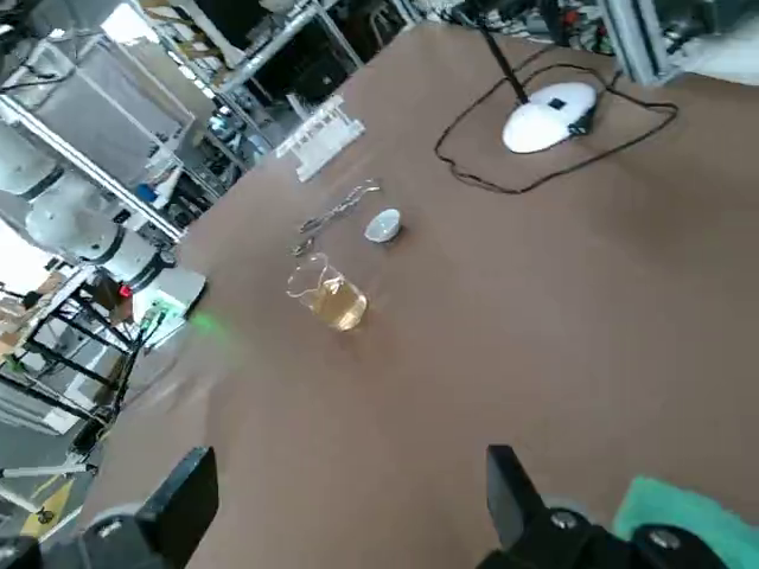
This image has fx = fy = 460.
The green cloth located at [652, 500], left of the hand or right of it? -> Right.
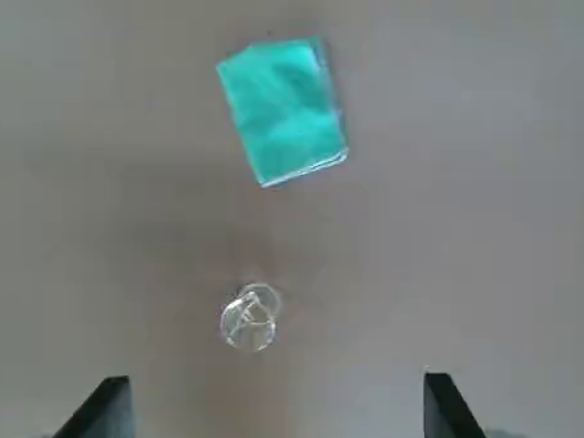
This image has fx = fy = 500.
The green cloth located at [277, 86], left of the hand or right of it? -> Left.
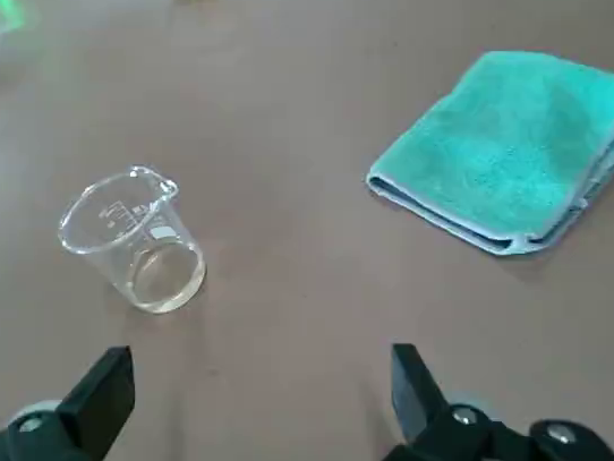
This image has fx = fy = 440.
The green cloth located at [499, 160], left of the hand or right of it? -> Right.
